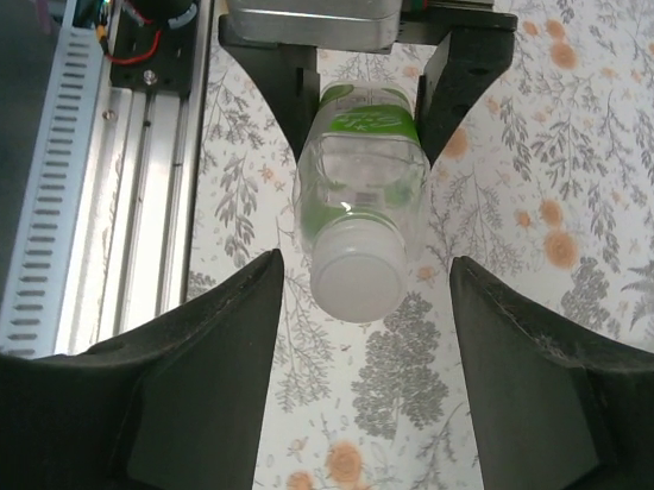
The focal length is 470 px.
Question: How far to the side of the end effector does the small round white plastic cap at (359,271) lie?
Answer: left by 2 mm

